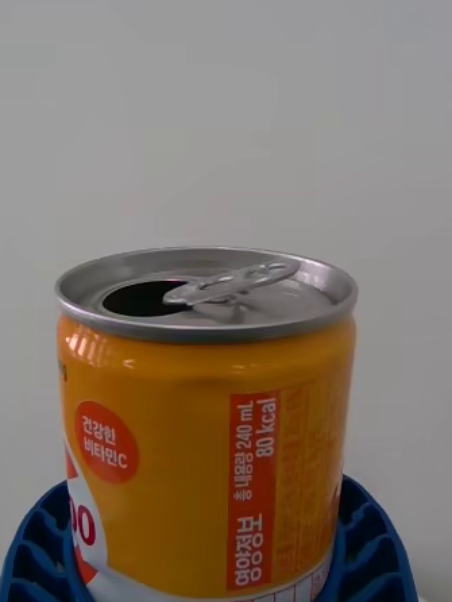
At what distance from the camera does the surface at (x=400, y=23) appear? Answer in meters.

Looks like 0.223 meters.

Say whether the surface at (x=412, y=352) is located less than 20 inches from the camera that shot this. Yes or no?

yes

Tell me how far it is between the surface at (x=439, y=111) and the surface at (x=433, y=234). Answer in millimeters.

That's roughly 53 millimeters.

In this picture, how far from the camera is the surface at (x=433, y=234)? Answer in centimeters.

Estimated at 24.5 centimeters.

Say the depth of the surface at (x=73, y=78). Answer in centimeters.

Its depth is about 29.7 centimeters.

